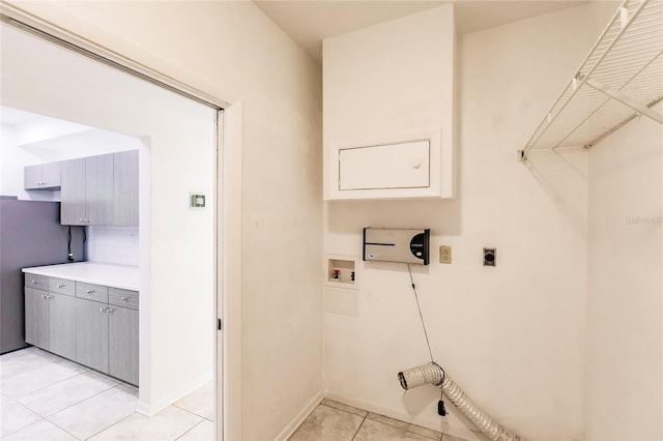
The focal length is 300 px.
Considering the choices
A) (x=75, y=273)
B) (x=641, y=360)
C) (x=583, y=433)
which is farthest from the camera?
(x=75, y=273)

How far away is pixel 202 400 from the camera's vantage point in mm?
2490

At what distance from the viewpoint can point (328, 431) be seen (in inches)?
79.3

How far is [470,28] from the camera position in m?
1.91

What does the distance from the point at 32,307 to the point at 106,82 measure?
10.4 ft

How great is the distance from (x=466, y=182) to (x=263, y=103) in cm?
136

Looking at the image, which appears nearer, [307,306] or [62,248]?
[307,306]

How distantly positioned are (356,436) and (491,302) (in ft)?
4.00

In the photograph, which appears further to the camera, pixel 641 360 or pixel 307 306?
pixel 307 306

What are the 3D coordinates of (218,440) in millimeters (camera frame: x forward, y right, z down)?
(1587, -596, 1156)

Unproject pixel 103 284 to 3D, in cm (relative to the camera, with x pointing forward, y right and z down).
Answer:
(268, -202, 56)

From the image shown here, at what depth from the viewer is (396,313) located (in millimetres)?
2137

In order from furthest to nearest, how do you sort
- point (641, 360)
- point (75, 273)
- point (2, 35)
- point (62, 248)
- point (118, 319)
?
point (62, 248)
point (75, 273)
point (118, 319)
point (2, 35)
point (641, 360)

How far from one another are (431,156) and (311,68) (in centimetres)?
120

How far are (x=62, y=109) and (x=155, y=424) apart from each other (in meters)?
2.23

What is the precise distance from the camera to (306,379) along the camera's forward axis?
2186 mm

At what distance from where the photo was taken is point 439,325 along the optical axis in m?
2.02

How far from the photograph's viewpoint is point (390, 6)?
1.69 m

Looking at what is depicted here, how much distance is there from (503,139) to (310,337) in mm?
1875

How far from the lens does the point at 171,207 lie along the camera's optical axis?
2.49 metres

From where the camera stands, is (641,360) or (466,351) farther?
(466,351)

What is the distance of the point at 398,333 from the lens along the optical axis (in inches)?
83.7

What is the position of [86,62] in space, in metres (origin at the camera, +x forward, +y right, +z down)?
(1.50, -1.22, -0.79)
